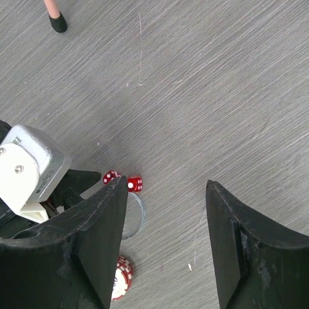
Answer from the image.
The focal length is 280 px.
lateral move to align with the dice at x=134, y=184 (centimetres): 4.0 to the left
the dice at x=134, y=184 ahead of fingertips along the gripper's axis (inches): 4.1
